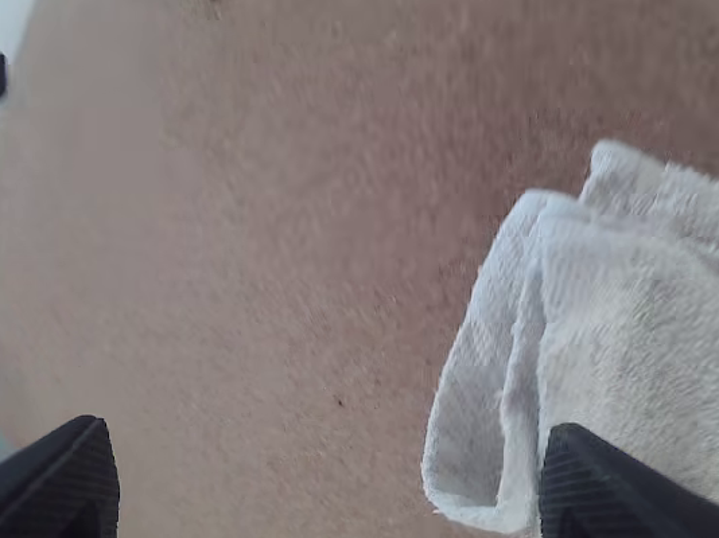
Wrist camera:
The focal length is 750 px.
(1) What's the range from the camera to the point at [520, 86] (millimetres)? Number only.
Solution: 196
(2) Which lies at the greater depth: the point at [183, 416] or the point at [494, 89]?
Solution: point at [183, 416]
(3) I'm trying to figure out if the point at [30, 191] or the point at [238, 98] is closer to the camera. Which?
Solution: point at [238, 98]
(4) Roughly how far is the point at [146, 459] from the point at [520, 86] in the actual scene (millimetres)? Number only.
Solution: 208
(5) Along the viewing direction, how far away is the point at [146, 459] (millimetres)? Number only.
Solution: 289
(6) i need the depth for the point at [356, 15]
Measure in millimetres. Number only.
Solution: 218
